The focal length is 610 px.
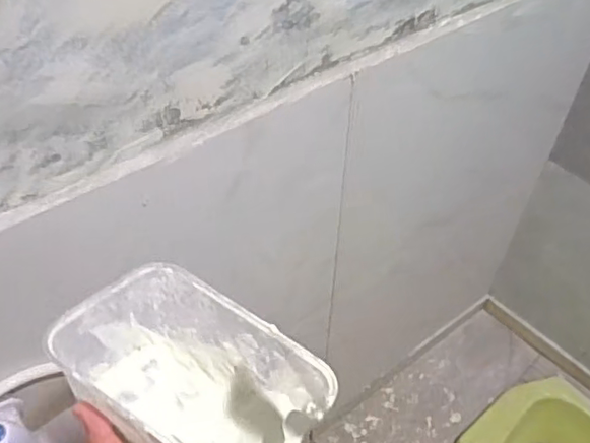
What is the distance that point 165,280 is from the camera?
470 mm

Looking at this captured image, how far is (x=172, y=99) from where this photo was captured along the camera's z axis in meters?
0.57

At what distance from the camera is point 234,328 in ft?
1.49

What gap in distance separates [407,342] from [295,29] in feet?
3.40

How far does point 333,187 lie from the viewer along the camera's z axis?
801 mm

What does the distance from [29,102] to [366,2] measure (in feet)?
1.15

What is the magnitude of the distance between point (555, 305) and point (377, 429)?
20.74 inches

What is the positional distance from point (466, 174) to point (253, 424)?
3.087 feet

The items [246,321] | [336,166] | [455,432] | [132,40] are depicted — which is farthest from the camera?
[455,432]

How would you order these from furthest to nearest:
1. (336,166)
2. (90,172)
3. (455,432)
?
(455,432) → (336,166) → (90,172)

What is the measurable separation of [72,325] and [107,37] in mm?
230

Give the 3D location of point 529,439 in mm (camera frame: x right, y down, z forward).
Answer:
(561, 521, 1404)

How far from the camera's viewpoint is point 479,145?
1195 mm

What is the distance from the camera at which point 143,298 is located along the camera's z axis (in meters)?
0.47

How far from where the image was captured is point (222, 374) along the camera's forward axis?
0.47m

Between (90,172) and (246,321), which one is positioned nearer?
(246,321)

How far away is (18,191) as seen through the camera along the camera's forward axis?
0.54m

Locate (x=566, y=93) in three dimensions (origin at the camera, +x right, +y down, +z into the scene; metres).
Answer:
(0.517, -0.242, 1.125)

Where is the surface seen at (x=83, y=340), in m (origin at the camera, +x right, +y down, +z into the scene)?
(-0.145, 0.083, 0.431)

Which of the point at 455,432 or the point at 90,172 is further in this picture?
the point at 455,432

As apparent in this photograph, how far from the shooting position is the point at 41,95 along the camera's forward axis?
0.49 metres

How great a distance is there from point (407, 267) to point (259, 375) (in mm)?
991

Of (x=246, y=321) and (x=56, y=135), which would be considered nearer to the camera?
(x=246, y=321)
